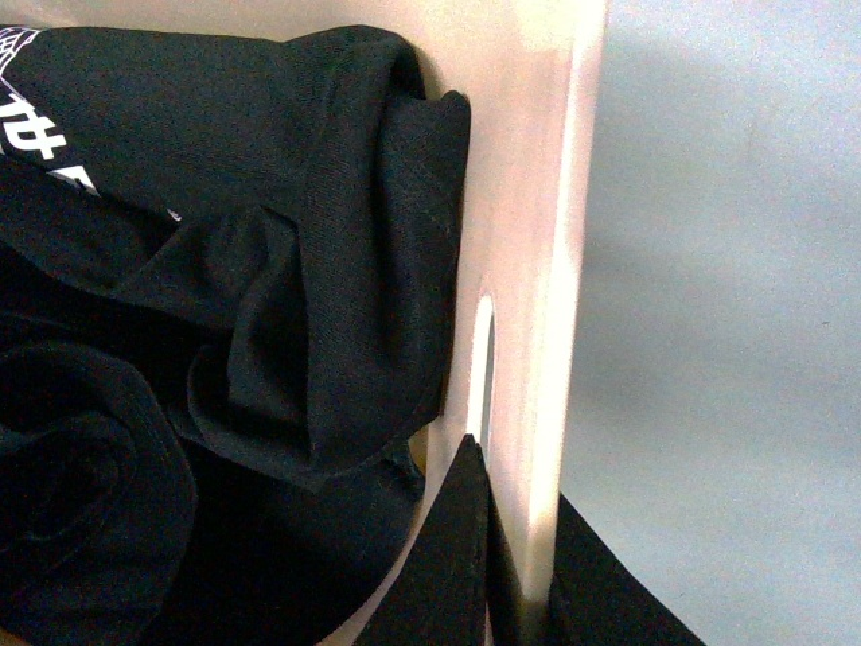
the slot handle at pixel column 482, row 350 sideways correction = 3 millimeters to the right
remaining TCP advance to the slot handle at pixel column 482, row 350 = 20 millimeters
